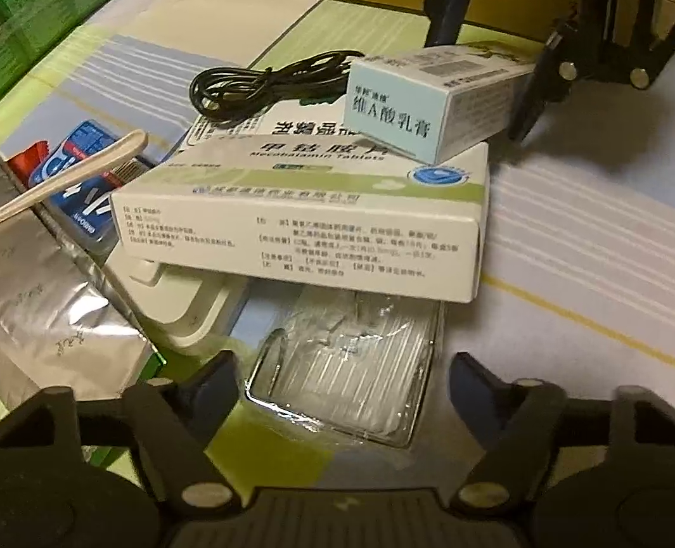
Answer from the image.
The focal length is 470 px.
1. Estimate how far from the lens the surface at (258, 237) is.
Around 0.131 m
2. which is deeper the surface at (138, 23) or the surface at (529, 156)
The surface at (138, 23)
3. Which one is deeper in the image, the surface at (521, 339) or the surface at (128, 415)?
The surface at (521, 339)
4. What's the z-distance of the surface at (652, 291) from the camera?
Around 0.160 m
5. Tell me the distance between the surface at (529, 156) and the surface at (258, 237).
Around 0.138 m
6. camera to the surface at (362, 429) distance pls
Around 0.152 m
